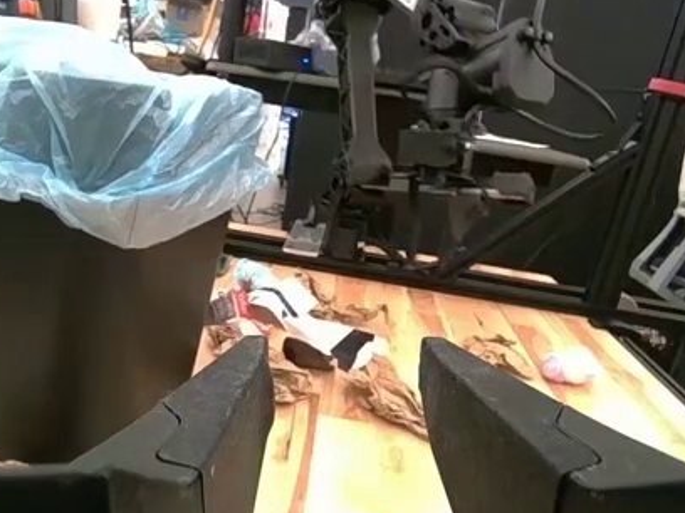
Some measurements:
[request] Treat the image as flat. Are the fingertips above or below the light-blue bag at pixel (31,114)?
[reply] The fingertips appear below the light-blue bag at pixel (31,114) in the image.
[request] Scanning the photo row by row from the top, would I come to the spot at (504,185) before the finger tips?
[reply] Yes.
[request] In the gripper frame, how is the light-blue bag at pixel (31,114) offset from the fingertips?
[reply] You'd move 125 millimeters to the left, 40 millimeters up and 141 millimeters forward.
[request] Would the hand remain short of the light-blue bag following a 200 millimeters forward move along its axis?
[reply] No.
